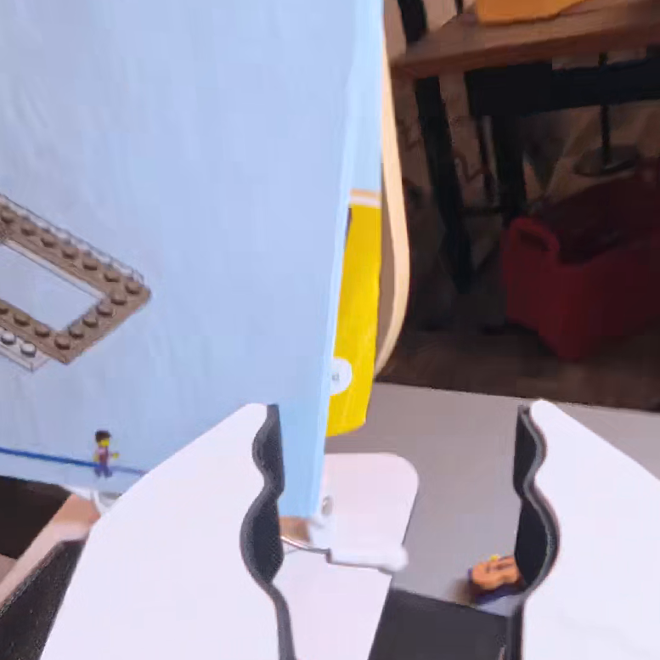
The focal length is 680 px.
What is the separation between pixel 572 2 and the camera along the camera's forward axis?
4.858ft

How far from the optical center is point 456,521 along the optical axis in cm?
33.0

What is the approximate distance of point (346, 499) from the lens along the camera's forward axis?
0.360m

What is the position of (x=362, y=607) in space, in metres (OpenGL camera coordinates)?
(0.015, -0.128, -0.297)

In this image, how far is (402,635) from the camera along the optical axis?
28.1 centimetres

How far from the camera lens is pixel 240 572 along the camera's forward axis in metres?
0.084

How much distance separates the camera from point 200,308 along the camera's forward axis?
171 mm

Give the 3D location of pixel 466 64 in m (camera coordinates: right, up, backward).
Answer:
(0.277, 0.499, -1.426)

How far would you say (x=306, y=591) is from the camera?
0.314 metres

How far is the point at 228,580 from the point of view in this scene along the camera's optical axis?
8.3 centimetres

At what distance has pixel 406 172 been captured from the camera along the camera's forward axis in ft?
10.346
